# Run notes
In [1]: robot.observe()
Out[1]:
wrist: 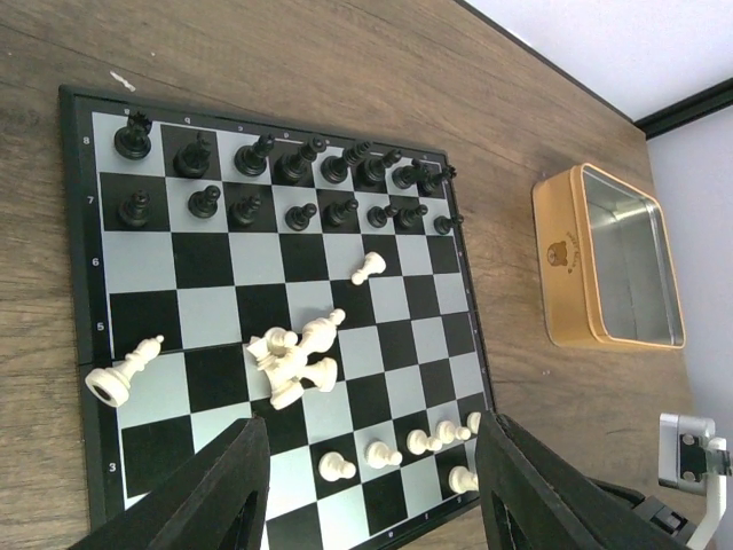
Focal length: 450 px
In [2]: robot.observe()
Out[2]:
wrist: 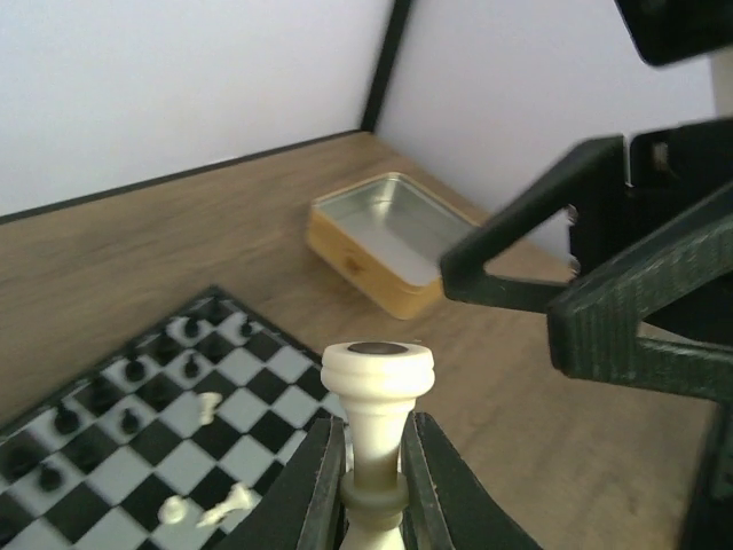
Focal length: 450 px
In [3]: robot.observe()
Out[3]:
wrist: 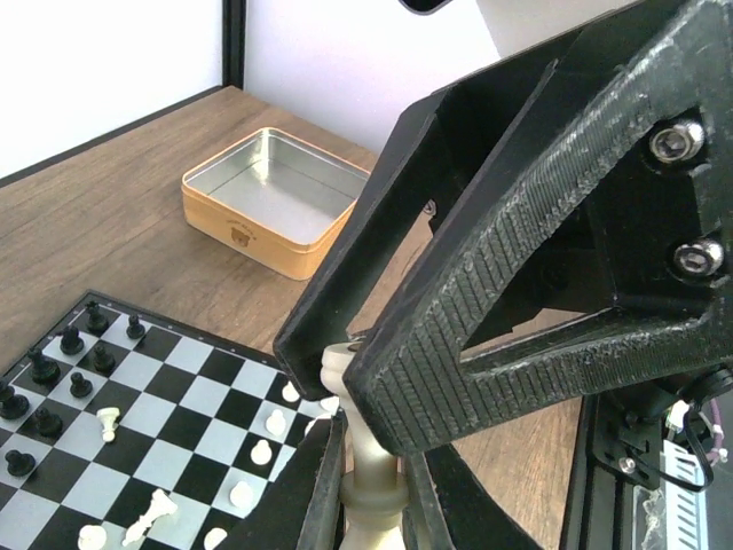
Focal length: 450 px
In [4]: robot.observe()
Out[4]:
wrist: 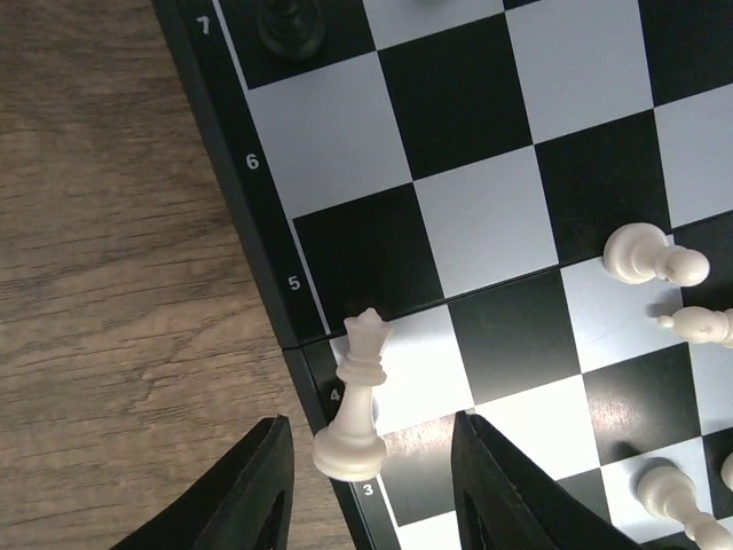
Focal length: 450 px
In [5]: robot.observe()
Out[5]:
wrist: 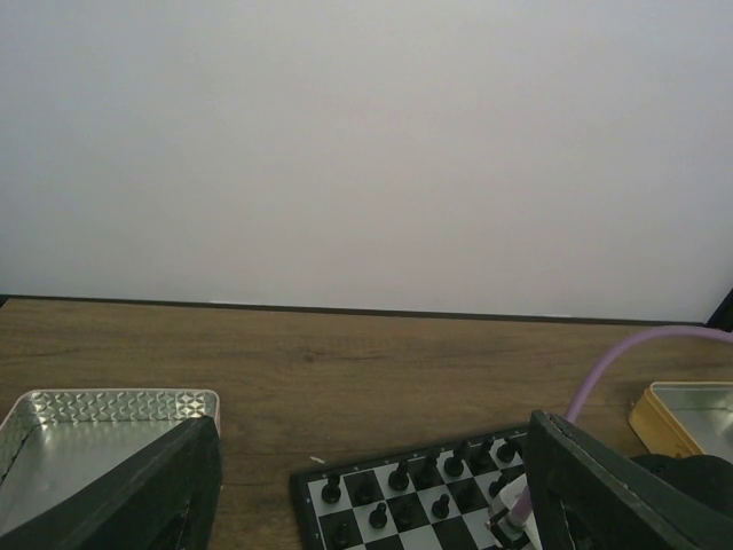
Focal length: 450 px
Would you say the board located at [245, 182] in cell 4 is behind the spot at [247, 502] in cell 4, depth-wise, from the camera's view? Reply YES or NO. YES
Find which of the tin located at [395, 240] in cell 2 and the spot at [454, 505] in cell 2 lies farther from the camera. The tin located at [395, 240] in cell 2 is deeper.
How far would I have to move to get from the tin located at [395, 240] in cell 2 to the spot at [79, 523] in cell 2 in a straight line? Somewhere around 47.5 centimetres.
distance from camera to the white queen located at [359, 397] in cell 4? The white queen located at [359, 397] in cell 4 sits about 11.3 centimetres away.
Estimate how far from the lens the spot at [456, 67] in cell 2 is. It's roughly 77.0 centimetres from the lens.
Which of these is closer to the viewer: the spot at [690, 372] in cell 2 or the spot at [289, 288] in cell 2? It looks like the spot at [690, 372] in cell 2 is nearer.
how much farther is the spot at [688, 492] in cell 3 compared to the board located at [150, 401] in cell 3 Around 7.1 centimetres deeper.
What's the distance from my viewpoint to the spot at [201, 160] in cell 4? Somewhere near 12.3 centimetres.
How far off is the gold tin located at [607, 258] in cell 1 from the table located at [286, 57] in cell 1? Around 45.7 centimetres.
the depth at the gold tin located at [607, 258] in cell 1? 57.0 centimetres.
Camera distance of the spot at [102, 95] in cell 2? It's about 51.3 centimetres away.
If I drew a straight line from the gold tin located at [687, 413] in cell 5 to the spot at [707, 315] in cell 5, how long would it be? They're about 34.8 centimetres apart.
